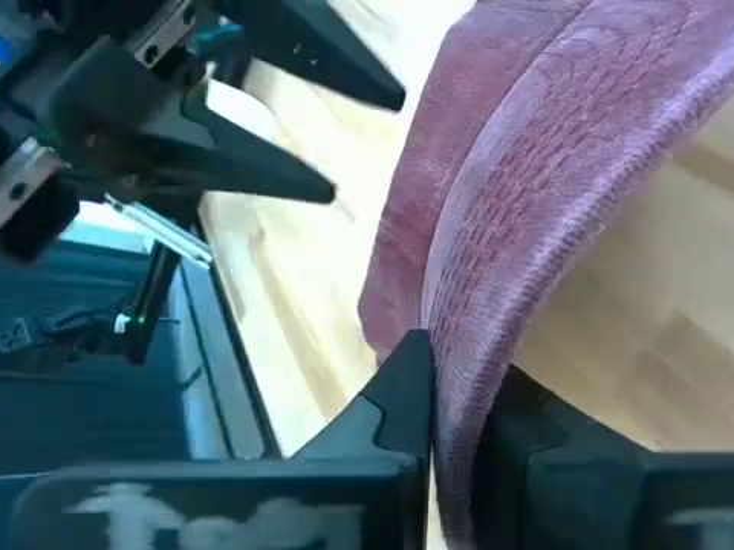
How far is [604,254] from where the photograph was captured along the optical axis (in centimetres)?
20.2

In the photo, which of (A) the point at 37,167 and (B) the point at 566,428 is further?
(A) the point at 37,167

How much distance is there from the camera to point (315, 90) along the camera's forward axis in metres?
0.45

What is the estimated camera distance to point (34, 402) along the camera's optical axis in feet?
8.55

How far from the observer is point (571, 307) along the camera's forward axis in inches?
8.28

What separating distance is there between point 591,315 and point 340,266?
20.1 centimetres

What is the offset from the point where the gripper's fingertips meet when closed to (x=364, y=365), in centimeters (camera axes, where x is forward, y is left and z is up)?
(21.7, 1.9, -4.0)

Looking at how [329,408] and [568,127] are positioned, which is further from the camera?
[329,408]

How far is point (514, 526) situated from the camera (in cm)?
6.4

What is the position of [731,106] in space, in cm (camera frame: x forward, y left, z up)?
(17.0, -13.2, 6.1)

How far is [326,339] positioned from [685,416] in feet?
0.80

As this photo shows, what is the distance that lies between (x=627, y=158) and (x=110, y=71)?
0.13 meters

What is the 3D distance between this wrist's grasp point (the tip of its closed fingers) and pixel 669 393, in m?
0.11

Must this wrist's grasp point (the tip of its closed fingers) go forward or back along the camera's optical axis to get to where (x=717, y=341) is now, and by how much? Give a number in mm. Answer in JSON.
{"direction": "forward", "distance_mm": 54}

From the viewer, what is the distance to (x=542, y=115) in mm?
84

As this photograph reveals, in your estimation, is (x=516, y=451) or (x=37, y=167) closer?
(x=516, y=451)

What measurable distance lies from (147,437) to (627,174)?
309.2 centimetres

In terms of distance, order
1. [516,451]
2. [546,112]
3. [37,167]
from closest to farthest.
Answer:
[516,451], [546,112], [37,167]

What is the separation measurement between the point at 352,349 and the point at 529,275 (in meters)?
0.28

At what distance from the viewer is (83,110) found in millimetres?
128

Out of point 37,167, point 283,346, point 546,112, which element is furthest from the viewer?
point 283,346

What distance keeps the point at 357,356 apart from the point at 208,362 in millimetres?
2724

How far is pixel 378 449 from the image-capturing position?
0.198ft

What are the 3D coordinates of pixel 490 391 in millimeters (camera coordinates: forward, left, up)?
(73, -18, -17)

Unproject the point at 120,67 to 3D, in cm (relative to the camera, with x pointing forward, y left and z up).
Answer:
(14.2, 6.8, 5.7)

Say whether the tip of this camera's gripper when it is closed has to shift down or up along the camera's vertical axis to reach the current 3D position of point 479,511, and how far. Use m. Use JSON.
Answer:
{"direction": "down", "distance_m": 0.020}

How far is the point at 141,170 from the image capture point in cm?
13.9
